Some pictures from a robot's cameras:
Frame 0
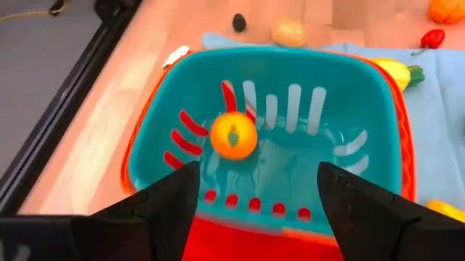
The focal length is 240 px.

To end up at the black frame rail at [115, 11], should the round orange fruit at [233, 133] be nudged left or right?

left

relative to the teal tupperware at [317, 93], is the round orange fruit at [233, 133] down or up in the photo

down

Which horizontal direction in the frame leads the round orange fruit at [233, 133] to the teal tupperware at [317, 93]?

right

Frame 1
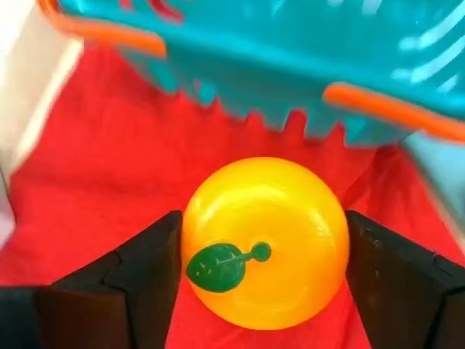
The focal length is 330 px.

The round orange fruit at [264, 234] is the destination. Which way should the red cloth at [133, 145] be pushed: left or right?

right

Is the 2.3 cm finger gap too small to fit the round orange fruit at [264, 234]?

yes

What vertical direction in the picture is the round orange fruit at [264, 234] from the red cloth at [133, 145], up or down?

down

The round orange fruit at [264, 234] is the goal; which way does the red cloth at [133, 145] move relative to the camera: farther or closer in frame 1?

closer

